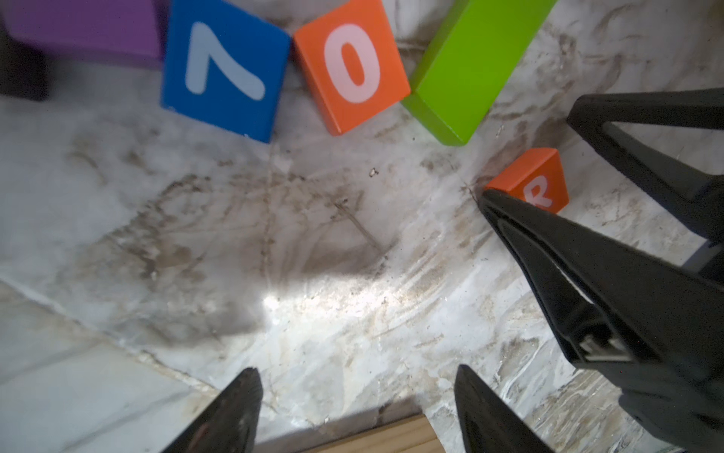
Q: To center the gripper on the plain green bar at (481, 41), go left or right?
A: right
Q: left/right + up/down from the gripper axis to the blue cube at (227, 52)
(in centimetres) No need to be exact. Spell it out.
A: left four centimetres; up ten centimetres
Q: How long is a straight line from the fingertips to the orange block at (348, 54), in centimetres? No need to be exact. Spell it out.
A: ten centimetres
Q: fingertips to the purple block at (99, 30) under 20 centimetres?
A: yes
